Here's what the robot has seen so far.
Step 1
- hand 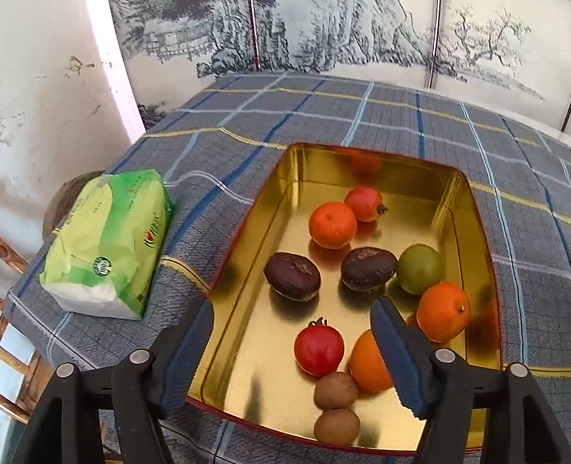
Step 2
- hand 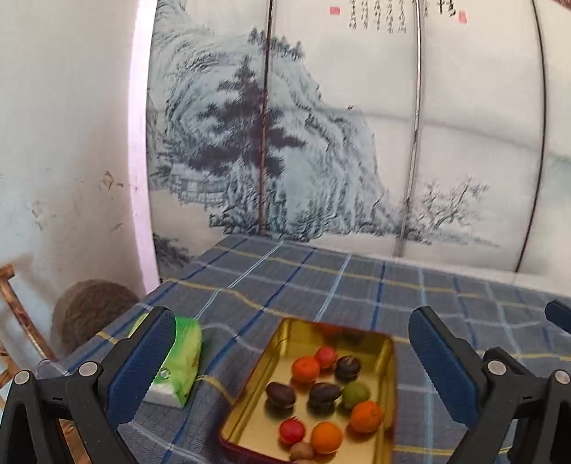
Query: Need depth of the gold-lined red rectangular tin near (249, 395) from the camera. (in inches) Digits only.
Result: 11.9
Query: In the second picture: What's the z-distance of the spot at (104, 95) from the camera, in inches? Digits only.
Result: 30.9
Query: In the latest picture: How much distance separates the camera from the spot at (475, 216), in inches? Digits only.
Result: 31.0
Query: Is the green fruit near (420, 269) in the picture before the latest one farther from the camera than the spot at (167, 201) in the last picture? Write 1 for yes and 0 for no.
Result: 0
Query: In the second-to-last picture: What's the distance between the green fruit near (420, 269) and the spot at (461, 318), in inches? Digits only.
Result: 1.8
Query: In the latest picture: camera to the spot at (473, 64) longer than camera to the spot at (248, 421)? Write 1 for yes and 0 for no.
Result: 1
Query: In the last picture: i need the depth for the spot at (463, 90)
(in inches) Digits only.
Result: 26.8
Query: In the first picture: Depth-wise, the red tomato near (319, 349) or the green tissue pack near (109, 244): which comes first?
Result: red tomato
